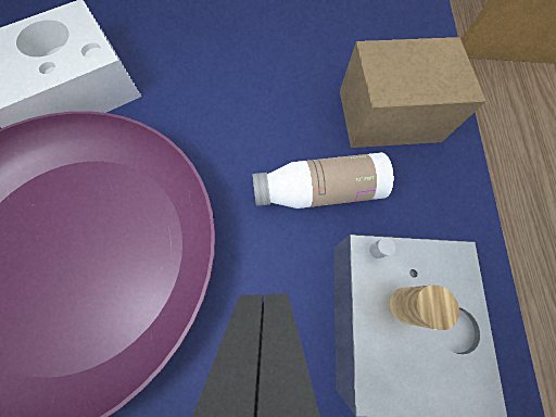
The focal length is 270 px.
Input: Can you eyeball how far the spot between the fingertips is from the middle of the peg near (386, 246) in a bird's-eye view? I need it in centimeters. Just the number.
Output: 9.0
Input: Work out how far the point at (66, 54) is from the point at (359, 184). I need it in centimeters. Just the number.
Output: 30.3
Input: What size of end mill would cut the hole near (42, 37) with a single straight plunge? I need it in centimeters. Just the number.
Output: 4.9
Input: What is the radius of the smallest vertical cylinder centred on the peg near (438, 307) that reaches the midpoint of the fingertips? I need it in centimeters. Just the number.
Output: 9.8
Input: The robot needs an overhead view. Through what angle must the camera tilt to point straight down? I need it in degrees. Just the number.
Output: 19
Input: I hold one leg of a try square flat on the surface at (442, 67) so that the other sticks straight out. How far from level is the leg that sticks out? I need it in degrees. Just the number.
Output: 90
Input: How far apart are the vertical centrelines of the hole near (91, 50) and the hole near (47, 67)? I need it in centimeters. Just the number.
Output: 4.2
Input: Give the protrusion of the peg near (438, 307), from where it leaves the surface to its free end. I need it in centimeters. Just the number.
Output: 3.7
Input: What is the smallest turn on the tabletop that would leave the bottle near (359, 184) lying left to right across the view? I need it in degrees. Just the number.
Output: 8
